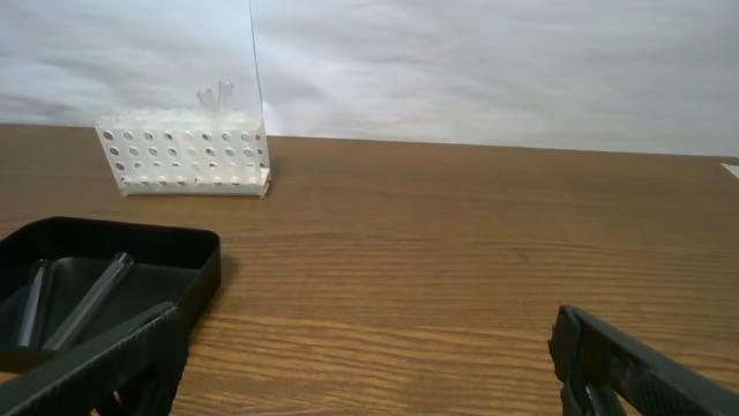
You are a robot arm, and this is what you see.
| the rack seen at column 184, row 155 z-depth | 45.2 cm |
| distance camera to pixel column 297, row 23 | 54.3 cm |
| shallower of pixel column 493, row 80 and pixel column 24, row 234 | pixel column 24, row 234 |
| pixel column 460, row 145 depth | 61.8 cm |
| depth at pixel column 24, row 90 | 62.0 cm |
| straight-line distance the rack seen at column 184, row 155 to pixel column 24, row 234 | 17.0 cm |
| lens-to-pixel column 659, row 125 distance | 58.5 cm |
